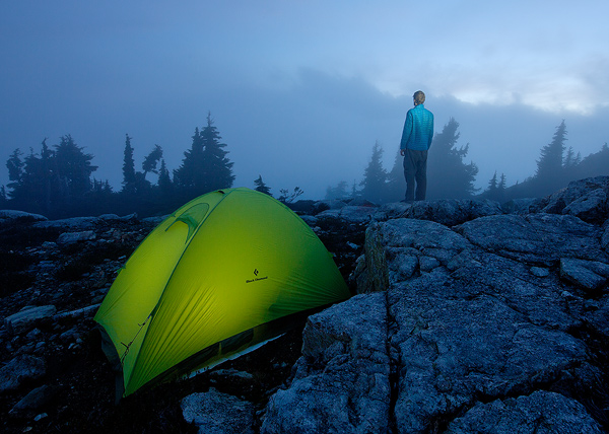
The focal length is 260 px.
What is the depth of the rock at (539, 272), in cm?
337.3
